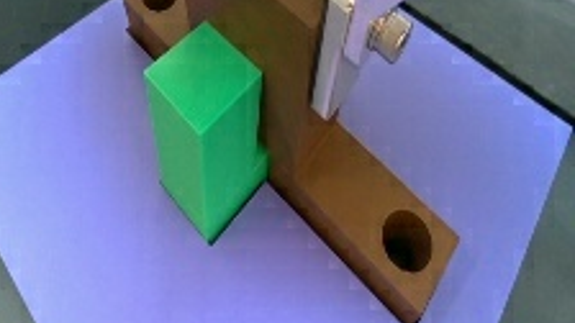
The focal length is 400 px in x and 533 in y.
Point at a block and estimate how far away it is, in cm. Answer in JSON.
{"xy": [204, 96], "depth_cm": 13.5}
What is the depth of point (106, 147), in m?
0.189
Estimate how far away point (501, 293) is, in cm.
16.1
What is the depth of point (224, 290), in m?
0.157
